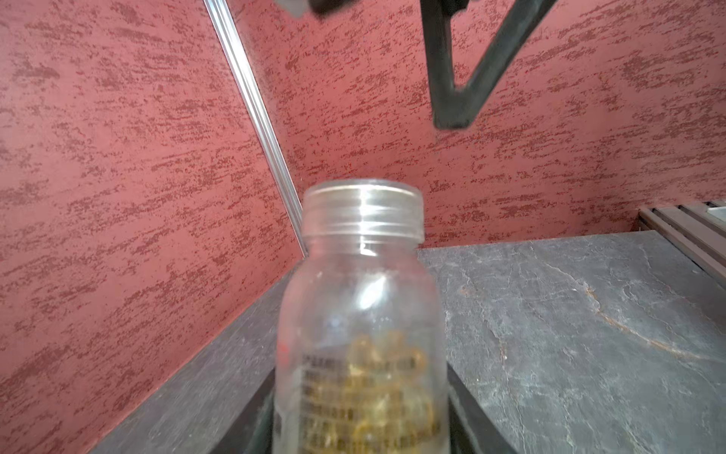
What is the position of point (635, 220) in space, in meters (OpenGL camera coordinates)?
(0.480, 0.009, -0.444)

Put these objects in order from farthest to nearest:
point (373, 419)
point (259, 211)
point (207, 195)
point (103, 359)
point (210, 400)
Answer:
point (259, 211) → point (207, 195) → point (103, 359) → point (210, 400) → point (373, 419)

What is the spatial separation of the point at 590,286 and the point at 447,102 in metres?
0.358

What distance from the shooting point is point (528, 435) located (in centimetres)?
21.1

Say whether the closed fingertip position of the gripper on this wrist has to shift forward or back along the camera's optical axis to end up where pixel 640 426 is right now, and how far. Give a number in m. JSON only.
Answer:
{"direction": "forward", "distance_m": 0.100}

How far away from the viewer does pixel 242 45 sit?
629mm

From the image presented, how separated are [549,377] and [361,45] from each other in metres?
0.580

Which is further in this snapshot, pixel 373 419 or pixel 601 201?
pixel 601 201

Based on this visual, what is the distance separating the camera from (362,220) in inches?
2.65

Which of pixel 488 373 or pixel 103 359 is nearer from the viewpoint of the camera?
pixel 488 373

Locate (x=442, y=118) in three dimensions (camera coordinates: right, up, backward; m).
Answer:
(0.035, 0.043, -0.110)

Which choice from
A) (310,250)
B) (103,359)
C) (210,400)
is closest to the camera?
(310,250)

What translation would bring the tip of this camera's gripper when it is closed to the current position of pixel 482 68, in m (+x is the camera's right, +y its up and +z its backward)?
(0.049, 0.108, -0.006)

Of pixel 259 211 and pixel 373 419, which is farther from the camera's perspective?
pixel 259 211

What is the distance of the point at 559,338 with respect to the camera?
27.7 cm

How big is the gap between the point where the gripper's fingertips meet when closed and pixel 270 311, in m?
0.479

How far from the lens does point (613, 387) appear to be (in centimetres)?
22.2

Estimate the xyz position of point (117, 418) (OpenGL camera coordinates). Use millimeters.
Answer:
(-369, -274, -387)

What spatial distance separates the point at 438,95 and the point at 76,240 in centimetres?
52.0

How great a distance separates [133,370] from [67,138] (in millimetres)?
346

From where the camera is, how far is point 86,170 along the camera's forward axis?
386 millimetres

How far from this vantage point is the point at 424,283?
2.80 inches

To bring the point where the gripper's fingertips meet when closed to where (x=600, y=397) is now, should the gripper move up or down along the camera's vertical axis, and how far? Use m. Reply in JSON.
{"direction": "down", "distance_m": 0.087}

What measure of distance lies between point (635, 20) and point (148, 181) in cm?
79.4

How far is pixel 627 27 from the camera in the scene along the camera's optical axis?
0.364m

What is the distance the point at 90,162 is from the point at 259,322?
1.180ft

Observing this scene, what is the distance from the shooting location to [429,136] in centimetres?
53.1
